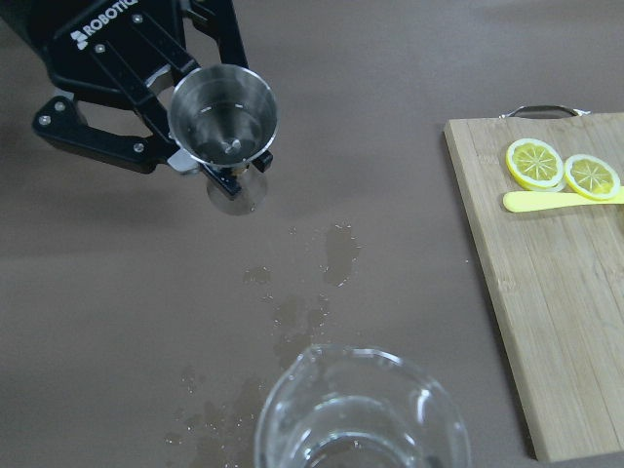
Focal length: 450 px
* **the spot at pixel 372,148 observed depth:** 47.4cm
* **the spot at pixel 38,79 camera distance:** 47.1cm
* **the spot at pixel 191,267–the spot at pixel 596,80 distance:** 52.0cm
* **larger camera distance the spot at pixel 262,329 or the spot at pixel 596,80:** The spot at pixel 596,80
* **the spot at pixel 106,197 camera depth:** 42.4cm
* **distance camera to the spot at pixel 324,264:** 41.7cm
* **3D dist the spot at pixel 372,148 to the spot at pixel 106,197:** 26.8cm
